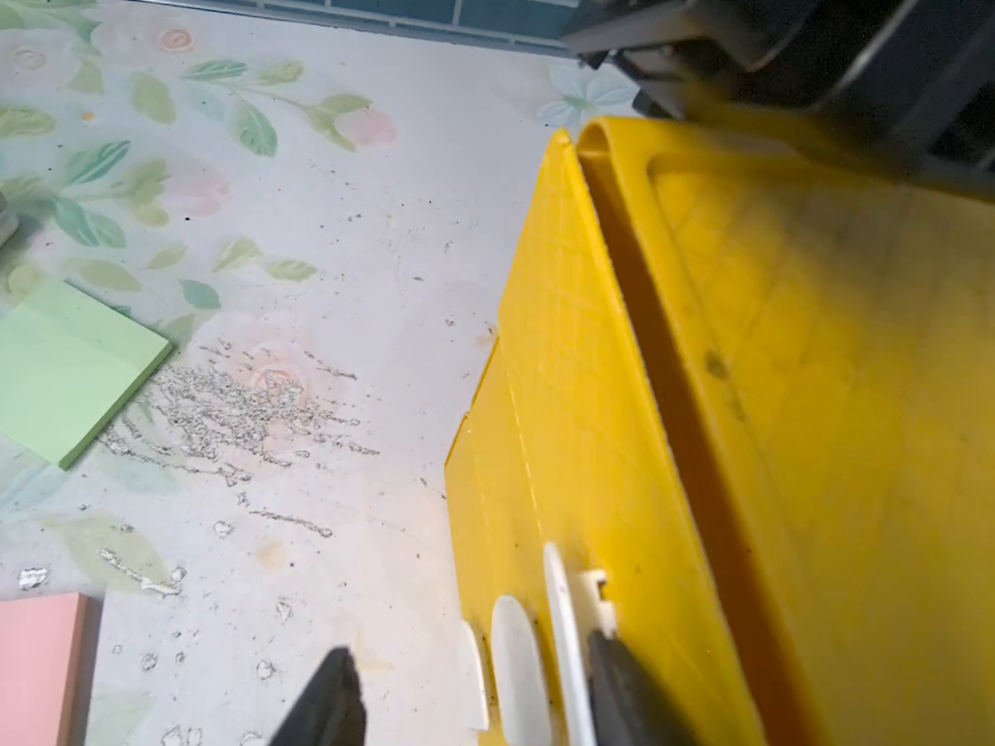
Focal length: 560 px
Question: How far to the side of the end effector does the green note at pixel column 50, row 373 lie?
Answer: 21.4 cm to the left

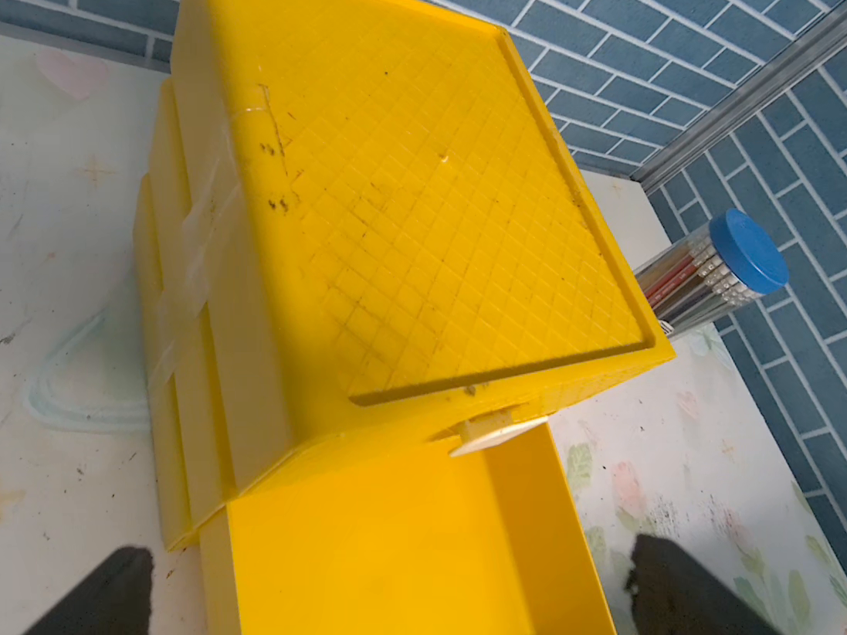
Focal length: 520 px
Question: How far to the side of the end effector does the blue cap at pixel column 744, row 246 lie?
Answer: 26.9 cm to the right

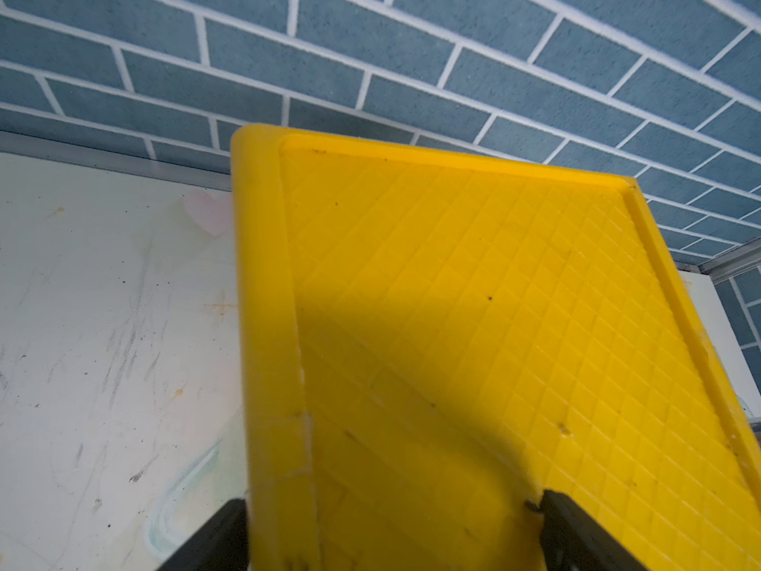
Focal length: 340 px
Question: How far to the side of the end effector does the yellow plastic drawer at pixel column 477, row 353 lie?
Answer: 2.6 cm to the right

